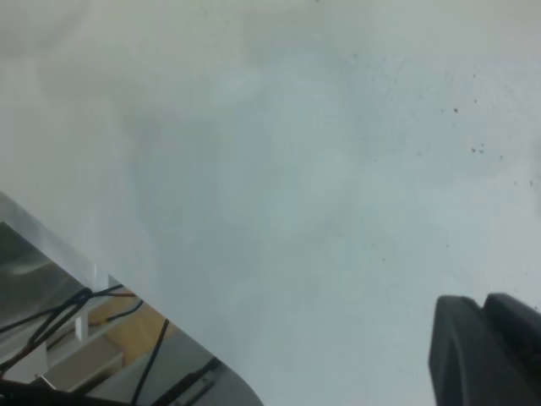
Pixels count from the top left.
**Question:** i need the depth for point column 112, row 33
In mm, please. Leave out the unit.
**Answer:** 284

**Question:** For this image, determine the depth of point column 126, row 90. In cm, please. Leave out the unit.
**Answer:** 29.5

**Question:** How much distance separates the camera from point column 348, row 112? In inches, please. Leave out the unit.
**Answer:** 8.5

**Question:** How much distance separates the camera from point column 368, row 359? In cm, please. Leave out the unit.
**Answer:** 26.0

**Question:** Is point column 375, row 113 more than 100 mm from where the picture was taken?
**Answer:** Yes.

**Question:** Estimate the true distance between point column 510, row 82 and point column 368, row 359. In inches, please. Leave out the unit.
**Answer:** 5.9

